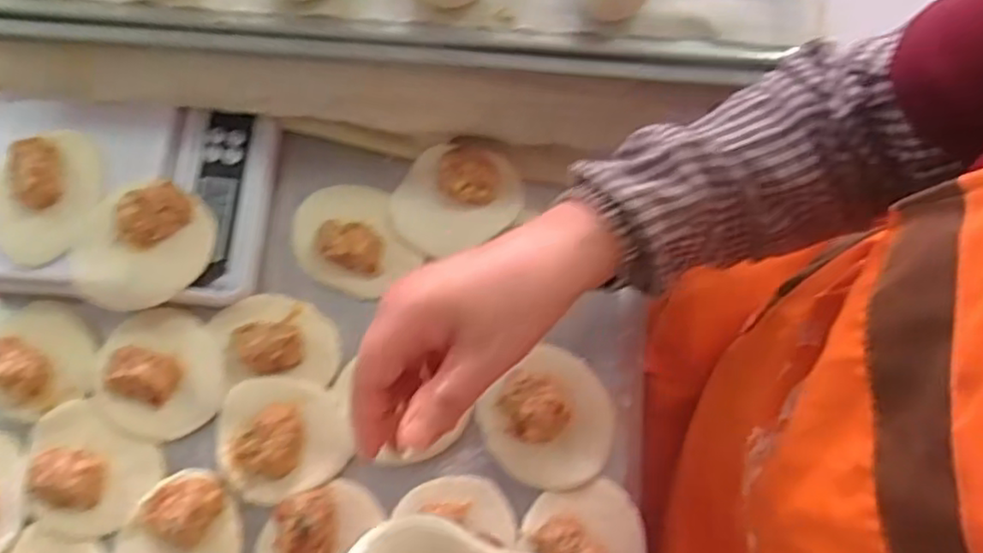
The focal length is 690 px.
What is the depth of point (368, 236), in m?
0.49
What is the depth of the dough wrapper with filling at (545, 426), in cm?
46.2
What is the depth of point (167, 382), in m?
0.47
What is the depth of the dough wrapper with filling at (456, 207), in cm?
51.8
